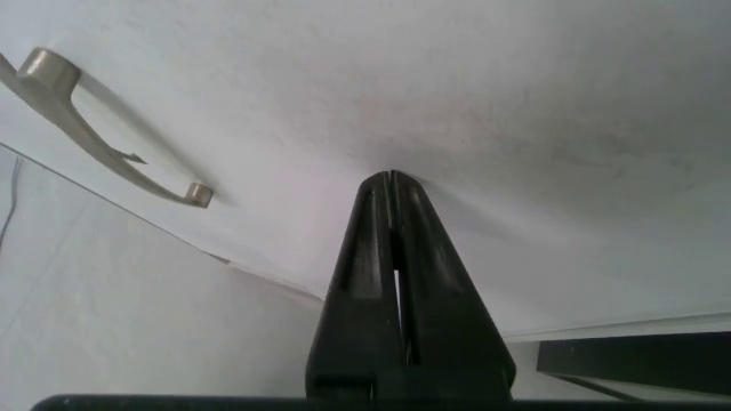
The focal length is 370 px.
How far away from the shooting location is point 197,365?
0.843 metres

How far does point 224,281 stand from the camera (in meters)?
0.888

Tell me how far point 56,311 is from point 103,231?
217mm

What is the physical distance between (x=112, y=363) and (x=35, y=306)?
0.267m

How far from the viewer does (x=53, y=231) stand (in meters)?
0.992

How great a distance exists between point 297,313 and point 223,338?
18.0 centimetres

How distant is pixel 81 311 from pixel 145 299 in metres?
0.173

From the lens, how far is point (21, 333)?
91.2 cm

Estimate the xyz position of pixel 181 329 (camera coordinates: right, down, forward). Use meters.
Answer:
(-0.418, 0.290, 0.863)

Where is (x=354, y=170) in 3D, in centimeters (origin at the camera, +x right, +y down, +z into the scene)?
(-0.3, -1.5, 16.5)

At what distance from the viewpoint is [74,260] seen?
0.952m

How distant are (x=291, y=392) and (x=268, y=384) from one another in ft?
0.187

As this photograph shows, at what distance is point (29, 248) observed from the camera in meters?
0.984

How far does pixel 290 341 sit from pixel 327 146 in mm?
758

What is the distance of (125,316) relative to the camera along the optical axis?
2.924 feet

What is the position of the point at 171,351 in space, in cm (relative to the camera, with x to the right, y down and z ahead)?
(-43.7, 33.9, 85.8)

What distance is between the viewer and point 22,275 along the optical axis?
3.146ft

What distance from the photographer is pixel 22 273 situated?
961 mm
